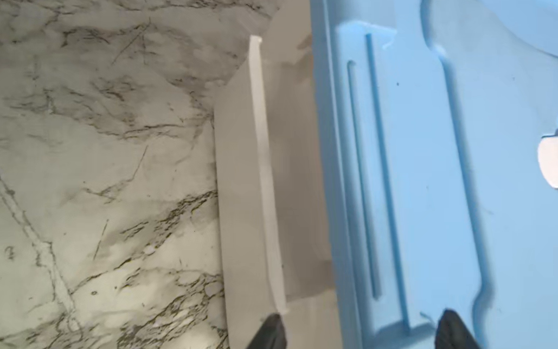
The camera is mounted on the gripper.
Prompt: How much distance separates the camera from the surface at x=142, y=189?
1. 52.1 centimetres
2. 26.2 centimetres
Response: 2.

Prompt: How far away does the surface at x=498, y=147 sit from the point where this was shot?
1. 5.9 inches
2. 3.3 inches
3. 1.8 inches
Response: 1.

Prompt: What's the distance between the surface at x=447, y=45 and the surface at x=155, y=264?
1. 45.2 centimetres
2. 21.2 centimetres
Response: 2.

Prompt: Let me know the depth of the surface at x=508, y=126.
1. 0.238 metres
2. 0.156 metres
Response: 2.

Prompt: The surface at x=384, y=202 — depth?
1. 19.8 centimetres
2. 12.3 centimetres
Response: 2.

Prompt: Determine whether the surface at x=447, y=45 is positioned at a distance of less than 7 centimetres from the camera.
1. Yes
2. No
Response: 2.

